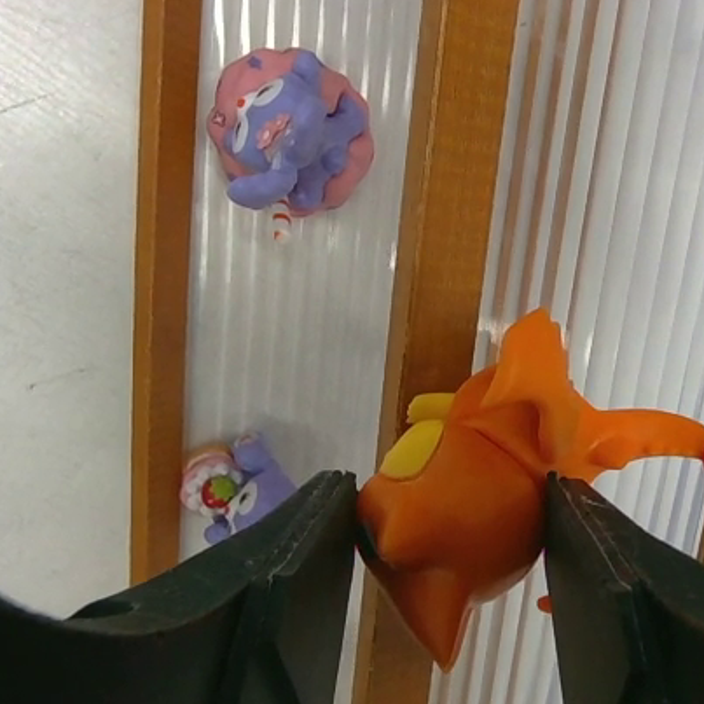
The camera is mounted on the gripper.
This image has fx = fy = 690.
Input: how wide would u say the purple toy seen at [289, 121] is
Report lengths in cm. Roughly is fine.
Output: 6 centimeters
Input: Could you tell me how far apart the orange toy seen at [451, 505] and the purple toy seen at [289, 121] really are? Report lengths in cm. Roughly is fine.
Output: 15 centimeters
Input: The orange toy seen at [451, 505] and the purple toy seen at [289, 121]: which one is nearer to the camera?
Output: The orange toy
